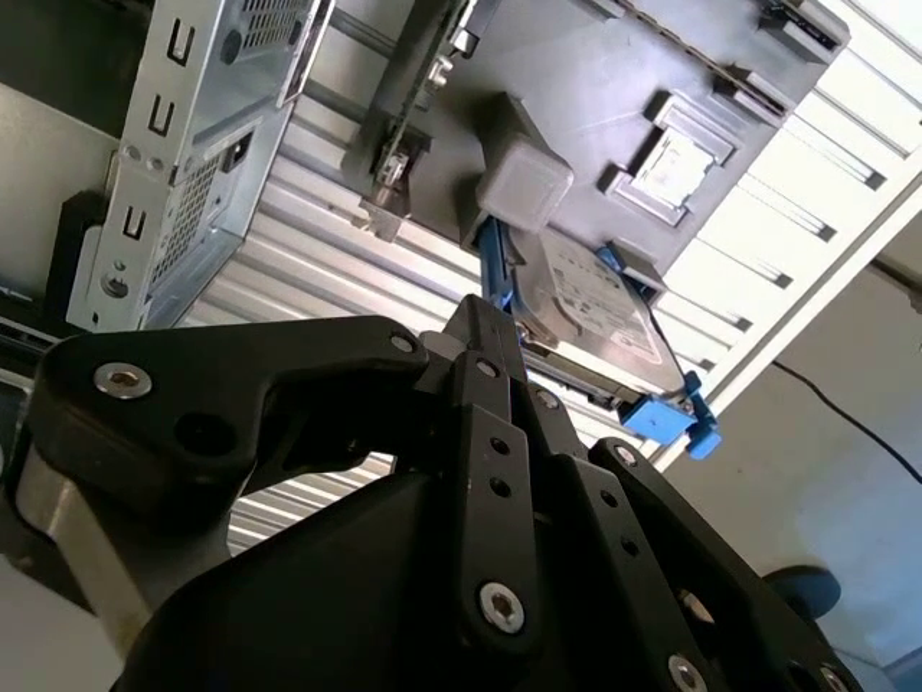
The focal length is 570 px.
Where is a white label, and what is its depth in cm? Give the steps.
Pixel: (597, 302)
Opposite edges: (547, 257), (655, 347)
Apparent size = √((655 − 547)² + (347 − 257)²) = 141 px
True size ≈ 7.3 cm
Depth = focal length × true size / apparent size = 570 × 7.3 / 141 = 29.5 cm
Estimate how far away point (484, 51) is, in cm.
30.5
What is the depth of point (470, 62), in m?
0.308
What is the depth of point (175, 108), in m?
0.166
